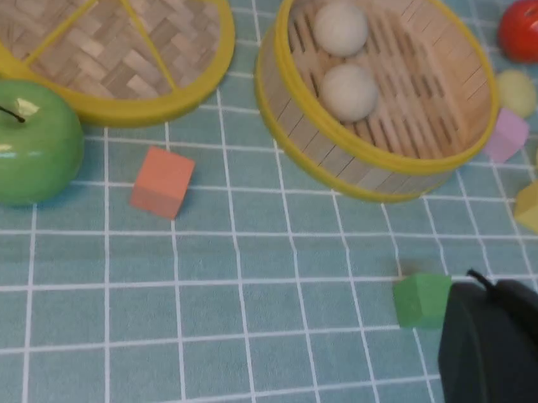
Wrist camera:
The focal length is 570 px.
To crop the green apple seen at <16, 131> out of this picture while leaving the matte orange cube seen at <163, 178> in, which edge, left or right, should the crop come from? left
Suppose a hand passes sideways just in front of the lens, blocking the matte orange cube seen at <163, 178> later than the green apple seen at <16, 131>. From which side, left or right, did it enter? left
